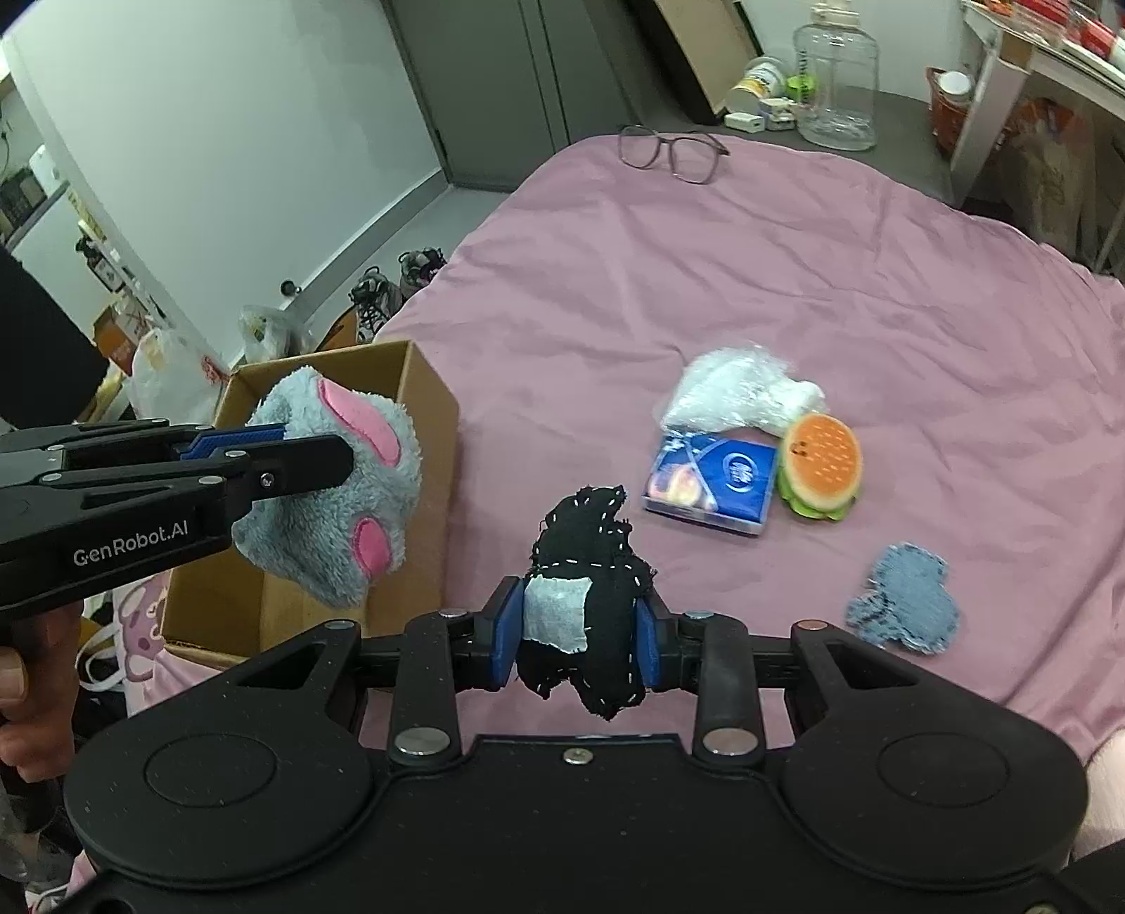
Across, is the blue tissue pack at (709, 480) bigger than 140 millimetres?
no
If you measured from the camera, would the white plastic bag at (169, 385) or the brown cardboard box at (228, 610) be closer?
the brown cardboard box
